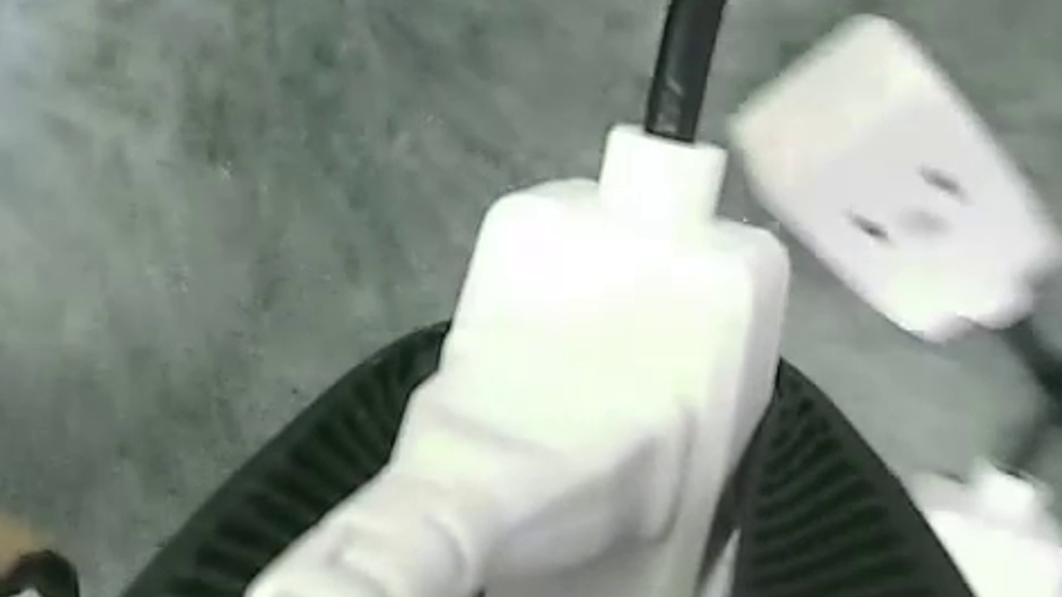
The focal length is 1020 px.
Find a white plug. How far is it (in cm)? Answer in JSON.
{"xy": [866, 152], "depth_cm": 15.9}
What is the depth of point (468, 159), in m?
0.19
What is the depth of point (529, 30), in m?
0.18
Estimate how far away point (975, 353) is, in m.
0.20
